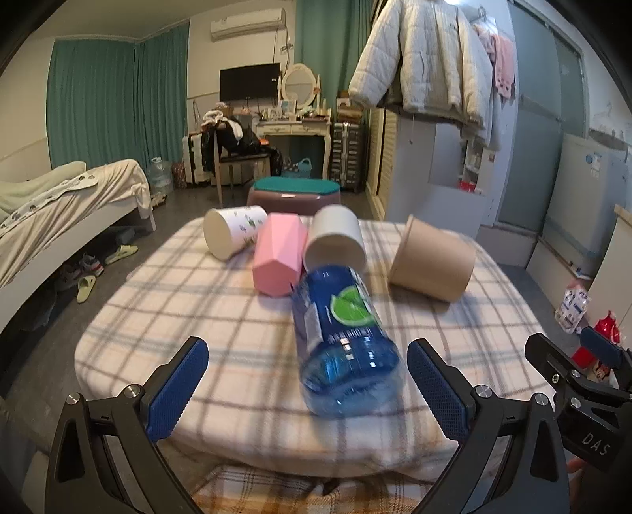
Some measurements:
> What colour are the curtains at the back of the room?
Teal green
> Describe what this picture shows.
A gripper reaches towards a table with a checked cloth, where a bottle, some cups and a faceted pink object lie, in a lived-in room with a bed, a desk and hanging clothes.
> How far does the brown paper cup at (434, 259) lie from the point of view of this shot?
9.0 in
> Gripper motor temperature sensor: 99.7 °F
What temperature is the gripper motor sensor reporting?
99.7 °F
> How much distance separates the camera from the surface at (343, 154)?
83.3 in
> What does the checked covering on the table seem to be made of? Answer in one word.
Fabric
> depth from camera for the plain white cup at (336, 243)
10.2 in
